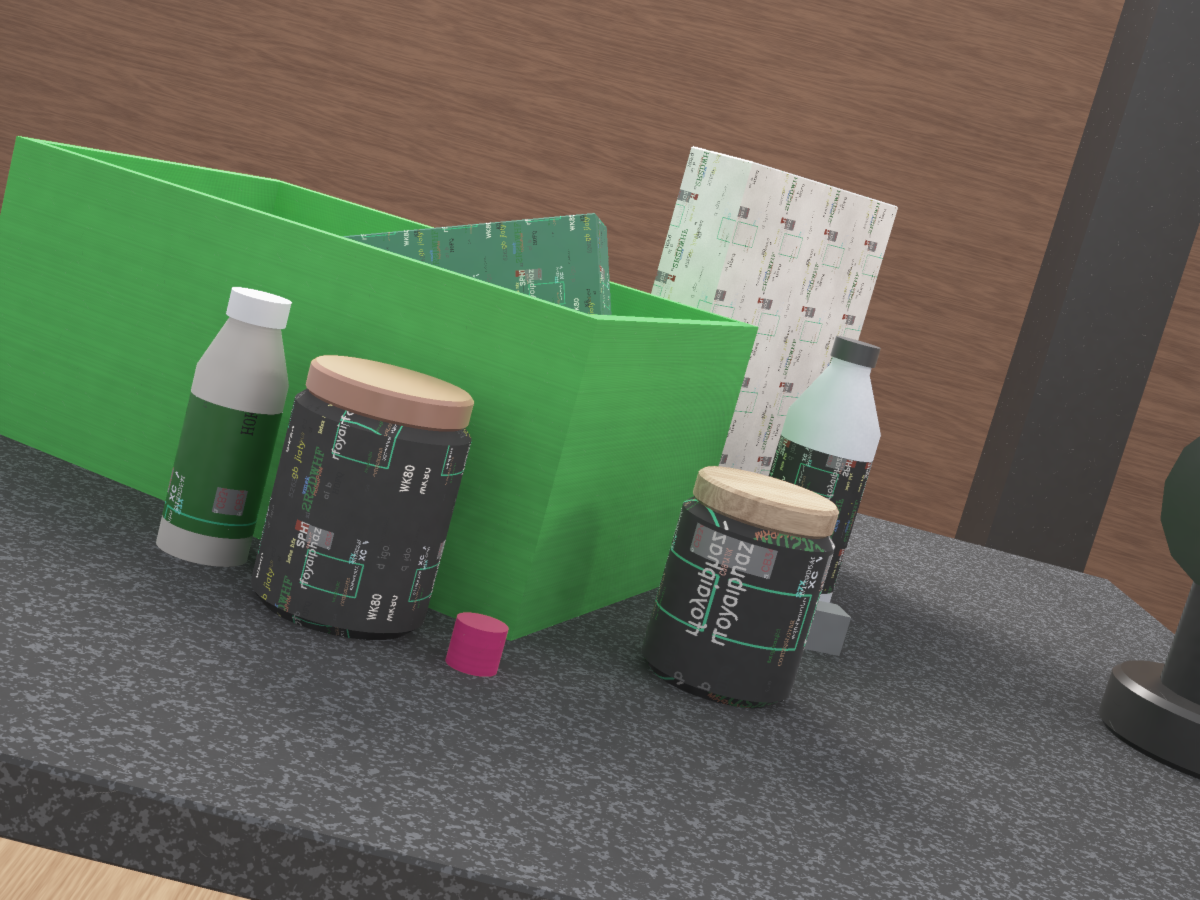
Query: closer one? the cube near (828,629) / the jar near (363,498)
Result: the jar
Query: Between the cylinder near (476,644) and the point at (795,460), what's the distance?
Result: 34.7 cm
Query: What distance separates the cylinder near (476,644) from the camera?
Result: 76.2 cm
Query: In terms of distance from the camera, does the point at (789,91) exceed the bottle near (228,435)? Write 1 for yes and 0 for no.
Result: 1
Query: What's the camera depth reading for the point at (795,460)?
Result: 104.4 cm
Query: How far is the point at (296,578) from me, looking through this camera?
Result: 76.0 cm
